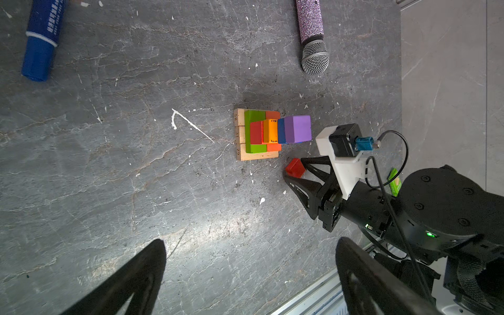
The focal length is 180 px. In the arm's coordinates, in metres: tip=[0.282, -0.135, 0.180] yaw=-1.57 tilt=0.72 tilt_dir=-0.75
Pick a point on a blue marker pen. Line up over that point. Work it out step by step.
Blue marker pen: at (46, 15)
Going straight down, the gripper lands at: (185, 194)
Gap right in the image: about -0.127 m
Gap up in the image: about 0.166 m
Image right, in the arm's axes = (cos(yaw), sin(yaw)) = (cos(-1.57), sin(-1.57)) = (0.001, -1.000)
Image up, in the arm's axes = (-sin(yaw), cos(yaw)) = (1.000, 0.001)
Move = gap right * image right + gap up * image up = -0.127 * (0.001, -1.000) + 0.166 * (1.000, 0.001) = (0.166, 0.127) m
Target = tip + move = (0.282, -0.135) + (0.166, 0.127) = (0.448, -0.008) m
Distance to move = sqrt(0.166^2 + 0.127^2) = 0.209 m
Lined up already (within 0.02 m)? 0.209 >= 0.02, so no
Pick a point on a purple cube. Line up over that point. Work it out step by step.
Purple cube: at (298, 124)
Going straight down, the gripper lands at: (185, 194)
Gap right in the image: about 0.106 m
Gap up in the image: about 0.083 m
Image right, in the arm's axes = (cos(yaw), sin(yaw)) = (cos(-1.57), sin(-1.57)) = (0.001, -1.000)
Image up, in the arm's axes = (-sin(yaw), cos(yaw)) = (1.000, 0.001)
Move = gap right * image right + gap up * image up = 0.106 * (0.001, -1.000) + 0.083 * (1.000, 0.001) = (0.083, -0.106) m
Target = tip + move = (0.282, -0.135) + (0.083, -0.106) = (0.365, -0.241) m
Distance to move = sqrt(0.083^2 + (-0.106)^2) = 0.135 m
Lined up already (within 0.02 m)? 0.135 >= 0.02, so no
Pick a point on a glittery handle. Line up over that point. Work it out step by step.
Glittery handle: at (310, 16)
Going straight down, the gripper lands at: (185, 194)
Gap right in the image: about 0.202 m
Gap up in the image: about 0.280 m
Image right, in the arm's axes = (cos(yaw), sin(yaw)) = (cos(-1.57), sin(-1.57)) = (0.001, -1.000)
Image up, in the arm's axes = (-sin(yaw), cos(yaw)) = (1.000, 0.001)
Move = gap right * image right + gap up * image up = 0.202 * (0.001, -1.000) + 0.280 * (1.000, 0.001) = (0.280, -0.202) m
Target = tip + move = (0.282, -0.135) + (0.280, -0.202) = (0.562, -0.337) m
Distance to move = sqrt(0.280^2 + (-0.202)^2) = 0.345 m
Lined up already (within 0.02 m)? 0.345 >= 0.02, so no
